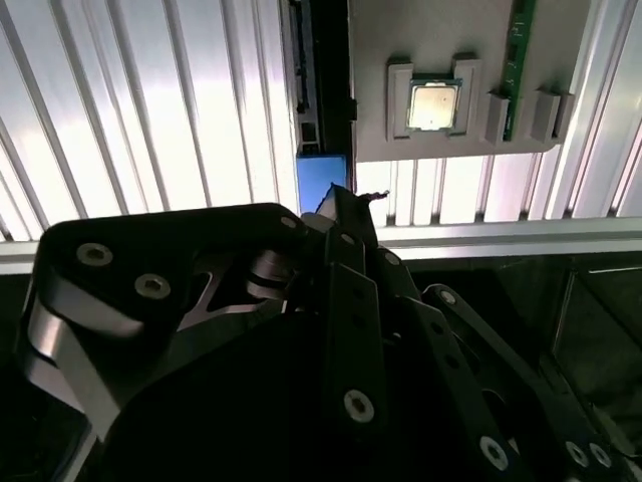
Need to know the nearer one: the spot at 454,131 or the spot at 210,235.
spot at 210,235
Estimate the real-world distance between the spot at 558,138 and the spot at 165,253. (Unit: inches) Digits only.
11.9
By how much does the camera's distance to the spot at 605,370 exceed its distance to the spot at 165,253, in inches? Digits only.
54.4
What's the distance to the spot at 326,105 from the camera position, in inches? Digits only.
6.2
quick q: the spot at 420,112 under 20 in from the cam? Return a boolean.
true
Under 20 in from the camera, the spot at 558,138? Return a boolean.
true
